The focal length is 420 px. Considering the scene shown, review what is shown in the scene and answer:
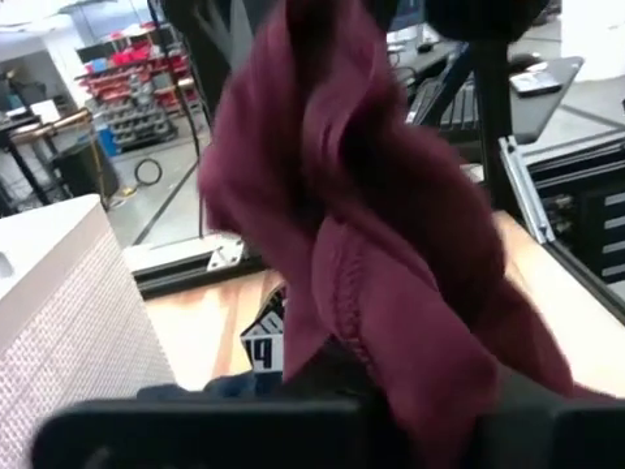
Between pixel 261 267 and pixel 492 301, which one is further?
pixel 261 267

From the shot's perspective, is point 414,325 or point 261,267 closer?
point 414,325

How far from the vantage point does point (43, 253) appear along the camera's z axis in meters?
0.28

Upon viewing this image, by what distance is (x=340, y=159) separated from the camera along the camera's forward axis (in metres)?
0.08

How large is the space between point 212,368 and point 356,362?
0.44m

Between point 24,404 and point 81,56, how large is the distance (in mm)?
4855

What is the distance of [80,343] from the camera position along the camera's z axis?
29.4cm

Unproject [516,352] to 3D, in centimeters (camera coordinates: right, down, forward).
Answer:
(4.4, 2.5, 8.7)

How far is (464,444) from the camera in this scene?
58mm

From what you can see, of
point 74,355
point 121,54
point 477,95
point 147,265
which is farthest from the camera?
point 121,54

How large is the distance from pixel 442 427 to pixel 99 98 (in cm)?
506.1

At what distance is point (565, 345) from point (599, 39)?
12.727 ft

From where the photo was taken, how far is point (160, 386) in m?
0.34

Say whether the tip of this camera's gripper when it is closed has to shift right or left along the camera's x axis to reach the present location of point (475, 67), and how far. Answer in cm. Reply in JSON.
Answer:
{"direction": "right", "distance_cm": 18.3}

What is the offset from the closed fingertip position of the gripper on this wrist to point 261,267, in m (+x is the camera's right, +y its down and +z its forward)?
(-0.093, 0.029, 0.520)

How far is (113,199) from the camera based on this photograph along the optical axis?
13.538 feet

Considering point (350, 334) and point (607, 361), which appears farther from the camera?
point (607, 361)

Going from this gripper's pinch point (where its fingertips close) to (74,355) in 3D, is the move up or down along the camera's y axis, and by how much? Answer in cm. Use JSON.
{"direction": "down", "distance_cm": 5.9}

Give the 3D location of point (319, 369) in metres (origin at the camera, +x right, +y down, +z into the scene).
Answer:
(0.001, 0.021, 0.067)

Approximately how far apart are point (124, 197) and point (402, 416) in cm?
445.9

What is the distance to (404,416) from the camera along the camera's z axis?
0.06 m

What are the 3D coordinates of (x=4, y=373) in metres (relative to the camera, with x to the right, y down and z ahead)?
(-0.157, 0.071, 0.228)

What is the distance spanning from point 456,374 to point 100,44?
5040mm

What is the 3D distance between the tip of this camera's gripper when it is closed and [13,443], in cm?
22.4

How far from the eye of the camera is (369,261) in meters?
0.07

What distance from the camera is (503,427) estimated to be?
0.155 ft

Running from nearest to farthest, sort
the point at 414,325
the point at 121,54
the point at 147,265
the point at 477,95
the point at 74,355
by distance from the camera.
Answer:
1. the point at 414,325
2. the point at 74,355
3. the point at 477,95
4. the point at 147,265
5. the point at 121,54
